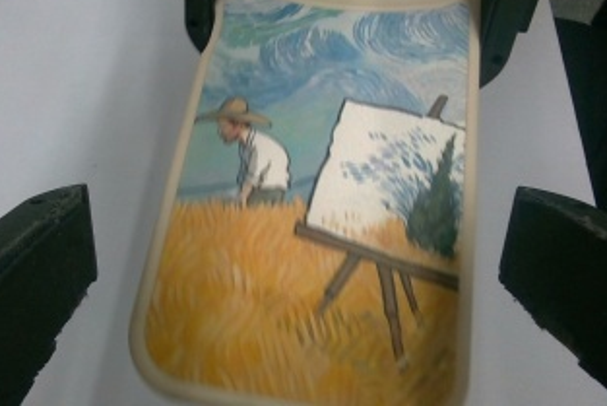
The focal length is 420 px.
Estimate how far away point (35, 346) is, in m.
0.069
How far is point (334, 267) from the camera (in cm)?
9.9
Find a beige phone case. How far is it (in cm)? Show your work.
Location: (303, 307)
Endpoints: (174, 167), (474, 175)
Apparent span = √((474 - 174)² + (175 - 167)²) = 300 px
Actual span ≈ 7.6 cm
Distance from the camera = focal length · actual span / apparent span = 420 · 7.6 / 300 = 10.6 cm
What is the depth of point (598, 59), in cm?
32.9
